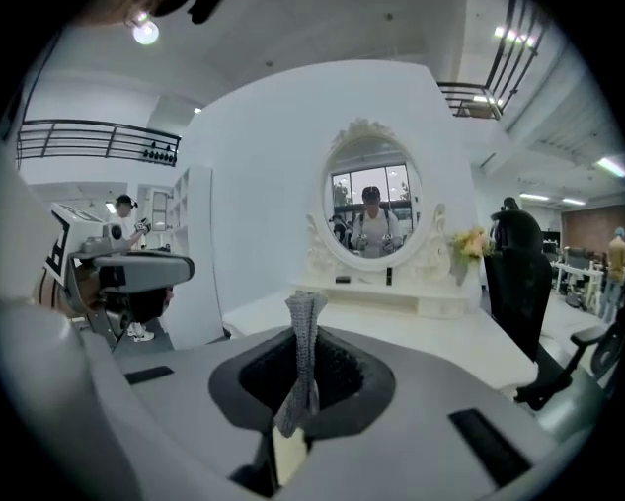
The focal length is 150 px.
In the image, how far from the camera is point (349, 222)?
0.681 metres

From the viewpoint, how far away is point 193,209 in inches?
43.69

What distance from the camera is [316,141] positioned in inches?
27.19

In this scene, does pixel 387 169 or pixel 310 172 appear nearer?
pixel 387 169

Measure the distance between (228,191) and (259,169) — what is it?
393mm

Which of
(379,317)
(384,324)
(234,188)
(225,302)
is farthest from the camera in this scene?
(225,302)

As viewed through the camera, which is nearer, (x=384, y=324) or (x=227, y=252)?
(x=384, y=324)

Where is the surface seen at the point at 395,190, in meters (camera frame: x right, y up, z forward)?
(0.361, 0.262, 0.574)

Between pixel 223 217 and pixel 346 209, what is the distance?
3.398ft

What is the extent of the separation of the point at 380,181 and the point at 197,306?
1749mm

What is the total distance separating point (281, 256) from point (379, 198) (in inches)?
23.60

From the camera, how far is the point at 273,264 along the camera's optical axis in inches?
35.13

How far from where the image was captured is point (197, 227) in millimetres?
1160

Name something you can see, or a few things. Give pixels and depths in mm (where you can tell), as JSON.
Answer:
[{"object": "oval mirror", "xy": [371, 209]}, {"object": "grey knit cloth", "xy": [304, 358], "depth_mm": 89}]

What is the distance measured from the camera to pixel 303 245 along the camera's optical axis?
77.5 centimetres

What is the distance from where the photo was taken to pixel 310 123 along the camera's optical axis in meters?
0.698

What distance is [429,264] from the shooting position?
49.4 centimetres

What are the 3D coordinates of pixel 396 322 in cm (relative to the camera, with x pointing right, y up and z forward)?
(27.4, -23.5, 42.1)
